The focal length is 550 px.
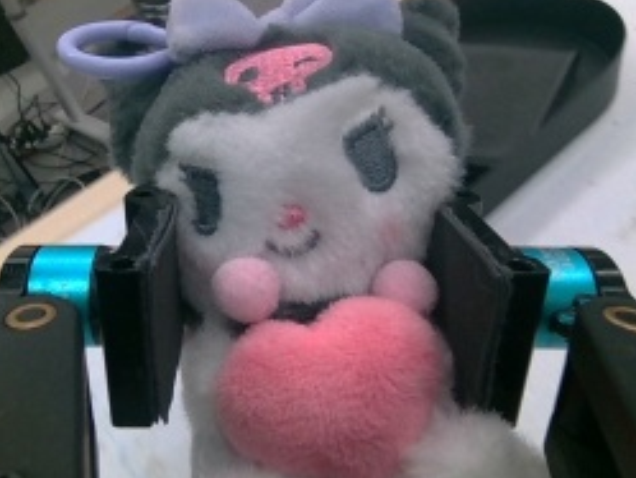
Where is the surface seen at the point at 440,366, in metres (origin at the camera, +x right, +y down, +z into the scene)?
(0.020, 0.021, 0.094)

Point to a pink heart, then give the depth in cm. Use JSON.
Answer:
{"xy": [333, 387], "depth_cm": 8.6}

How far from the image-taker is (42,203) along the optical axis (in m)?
1.532

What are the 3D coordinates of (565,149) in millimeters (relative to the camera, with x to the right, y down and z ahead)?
(130, -48, 311)

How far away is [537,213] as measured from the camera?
0.285 metres

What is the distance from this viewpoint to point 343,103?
0.105 metres

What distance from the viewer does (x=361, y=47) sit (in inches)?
4.52

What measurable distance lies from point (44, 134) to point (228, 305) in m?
1.996

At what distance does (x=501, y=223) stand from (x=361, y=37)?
18.7 centimetres

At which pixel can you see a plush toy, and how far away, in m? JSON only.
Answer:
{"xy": [307, 256], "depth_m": 0.102}

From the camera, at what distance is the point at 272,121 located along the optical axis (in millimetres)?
103

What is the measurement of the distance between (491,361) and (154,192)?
0.067 metres

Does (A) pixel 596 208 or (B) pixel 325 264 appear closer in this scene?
(B) pixel 325 264

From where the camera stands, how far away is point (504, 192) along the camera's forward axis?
0.947 feet

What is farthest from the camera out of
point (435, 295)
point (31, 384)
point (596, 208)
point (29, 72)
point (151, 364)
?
point (29, 72)

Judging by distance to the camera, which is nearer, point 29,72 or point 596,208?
point 596,208

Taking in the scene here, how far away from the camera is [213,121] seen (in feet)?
0.348

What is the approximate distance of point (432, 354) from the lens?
0.094 metres
